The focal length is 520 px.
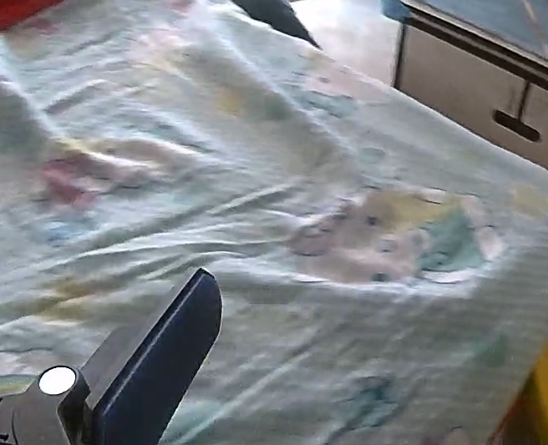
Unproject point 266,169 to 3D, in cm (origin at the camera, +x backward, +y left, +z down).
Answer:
(-33.2, 0.5, -3.4)

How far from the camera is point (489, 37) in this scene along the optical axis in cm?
81.6

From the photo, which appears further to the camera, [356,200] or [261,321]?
[356,200]

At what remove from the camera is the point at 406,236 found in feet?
0.942

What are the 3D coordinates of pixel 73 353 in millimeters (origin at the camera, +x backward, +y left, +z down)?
(-236, 102, 66)

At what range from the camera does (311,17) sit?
1.898m

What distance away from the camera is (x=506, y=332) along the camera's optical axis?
23.7 cm

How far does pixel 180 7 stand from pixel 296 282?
1.204ft

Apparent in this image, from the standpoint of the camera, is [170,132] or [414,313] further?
[170,132]

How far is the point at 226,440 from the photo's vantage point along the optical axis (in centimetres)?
20.5

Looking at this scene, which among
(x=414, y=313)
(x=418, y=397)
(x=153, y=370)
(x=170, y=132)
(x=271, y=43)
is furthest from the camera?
(x=271, y=43)

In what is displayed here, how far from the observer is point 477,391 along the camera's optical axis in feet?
0.713

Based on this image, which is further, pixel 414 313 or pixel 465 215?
pixel 465 215

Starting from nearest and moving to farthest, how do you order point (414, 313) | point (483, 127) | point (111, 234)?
point (414, 313) → point (111, 234) → point (483, 127)

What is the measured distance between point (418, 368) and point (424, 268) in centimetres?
6.7

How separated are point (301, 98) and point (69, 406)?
34.7cm

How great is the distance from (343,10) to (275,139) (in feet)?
5.886

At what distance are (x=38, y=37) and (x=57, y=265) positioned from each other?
315mm

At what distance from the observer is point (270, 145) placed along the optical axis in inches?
13.78

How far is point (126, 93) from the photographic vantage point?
1.310ft

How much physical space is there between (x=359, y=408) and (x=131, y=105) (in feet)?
0.927

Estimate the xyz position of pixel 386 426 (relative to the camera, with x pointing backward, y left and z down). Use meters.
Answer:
(-0.206, -0.043, 0.089)

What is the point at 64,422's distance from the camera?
0.228 ft
